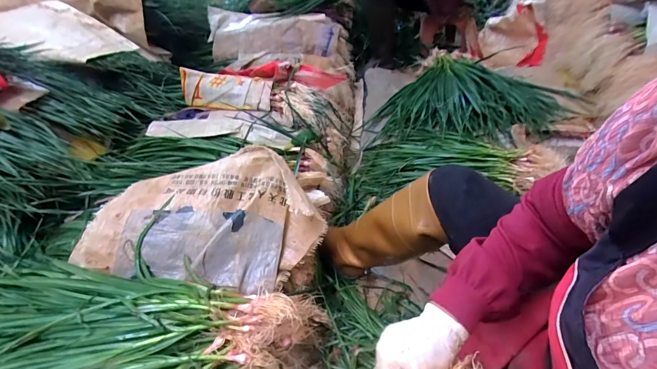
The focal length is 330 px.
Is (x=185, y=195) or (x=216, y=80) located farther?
(x=216, y=80)

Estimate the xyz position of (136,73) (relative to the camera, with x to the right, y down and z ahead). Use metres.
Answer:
(-0.579, -0.336, 1.021)

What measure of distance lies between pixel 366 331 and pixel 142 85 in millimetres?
980

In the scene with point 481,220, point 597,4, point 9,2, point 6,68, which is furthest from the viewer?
point 597,4

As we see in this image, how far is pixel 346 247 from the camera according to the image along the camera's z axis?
770mm

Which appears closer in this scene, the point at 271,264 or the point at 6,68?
the point at 271,264

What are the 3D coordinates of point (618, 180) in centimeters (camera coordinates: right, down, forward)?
(20.2, -0.3, 22.1)

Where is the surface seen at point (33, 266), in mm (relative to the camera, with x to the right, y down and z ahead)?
(-576, 161, 666)

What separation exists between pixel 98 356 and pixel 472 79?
143.3 cm

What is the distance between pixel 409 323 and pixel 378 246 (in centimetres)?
26.6

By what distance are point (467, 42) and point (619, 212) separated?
91.07 inches

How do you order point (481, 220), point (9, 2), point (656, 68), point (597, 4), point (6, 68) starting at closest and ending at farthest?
point (481, 220)
point (6, 68)
point (656, 68)
point (9, 2)
point (597, 4)

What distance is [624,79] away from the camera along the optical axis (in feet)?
3.42

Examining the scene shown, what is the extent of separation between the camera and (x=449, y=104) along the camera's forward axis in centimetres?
127.4

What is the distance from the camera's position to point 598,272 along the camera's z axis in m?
0.23

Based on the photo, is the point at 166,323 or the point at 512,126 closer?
the point at 166,323

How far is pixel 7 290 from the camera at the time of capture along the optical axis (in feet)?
1.92

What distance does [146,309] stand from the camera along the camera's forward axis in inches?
21.99

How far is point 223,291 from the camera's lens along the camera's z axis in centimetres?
60.5

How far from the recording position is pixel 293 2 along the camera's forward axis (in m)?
1.62

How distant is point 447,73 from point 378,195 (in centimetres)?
72.8

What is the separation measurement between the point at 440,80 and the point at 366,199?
0.68 metres

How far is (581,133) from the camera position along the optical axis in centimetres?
120.0
